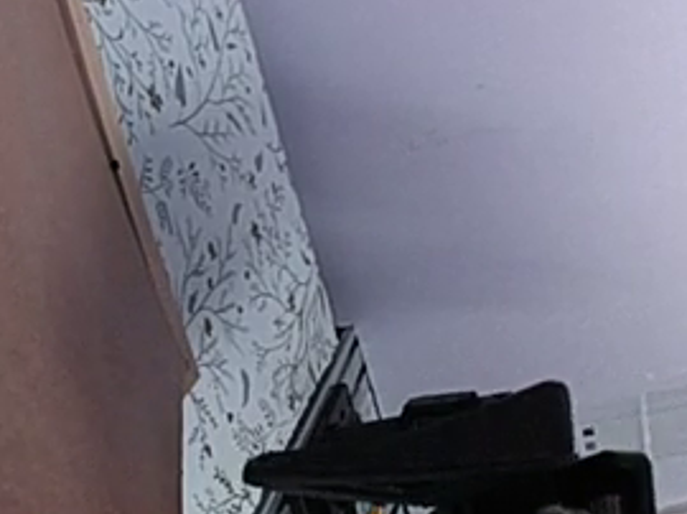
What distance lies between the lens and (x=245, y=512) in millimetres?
504

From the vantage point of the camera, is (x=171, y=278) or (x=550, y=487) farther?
(x=171, y=278)

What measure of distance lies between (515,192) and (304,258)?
21.6 centimetres

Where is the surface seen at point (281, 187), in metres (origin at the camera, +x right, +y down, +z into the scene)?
(-0.054, -0.060, 0.742)

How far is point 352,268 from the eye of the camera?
0.863 m

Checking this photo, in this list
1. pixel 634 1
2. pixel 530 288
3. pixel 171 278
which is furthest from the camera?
pixel 530 288

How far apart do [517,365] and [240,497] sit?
1.428 feet

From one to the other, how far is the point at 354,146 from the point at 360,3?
0.447 feet

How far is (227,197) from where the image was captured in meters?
0.598

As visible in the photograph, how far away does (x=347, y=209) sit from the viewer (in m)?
0.846

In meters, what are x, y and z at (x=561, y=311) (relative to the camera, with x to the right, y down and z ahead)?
(0.215, 0.057, 0.845)

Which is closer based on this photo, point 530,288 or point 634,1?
point 634,1

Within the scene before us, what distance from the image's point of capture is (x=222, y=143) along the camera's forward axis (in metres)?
0.616

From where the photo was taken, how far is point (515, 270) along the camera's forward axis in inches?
33.10

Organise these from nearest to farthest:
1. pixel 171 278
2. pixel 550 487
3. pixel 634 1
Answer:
pixel 550 487 → pixel 171 278 → pixel 634 1

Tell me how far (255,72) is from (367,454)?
584 millimetres

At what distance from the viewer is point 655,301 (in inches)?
32.60

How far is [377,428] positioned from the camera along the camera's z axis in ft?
0.701

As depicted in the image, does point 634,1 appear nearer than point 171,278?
No

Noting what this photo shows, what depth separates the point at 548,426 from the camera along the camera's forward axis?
21.3 centimetres

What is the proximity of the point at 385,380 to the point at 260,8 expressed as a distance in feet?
1.300

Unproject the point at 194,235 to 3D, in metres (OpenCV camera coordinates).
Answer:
(-0.091, -0.013, 0.525)

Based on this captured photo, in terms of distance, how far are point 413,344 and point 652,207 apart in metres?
0.273
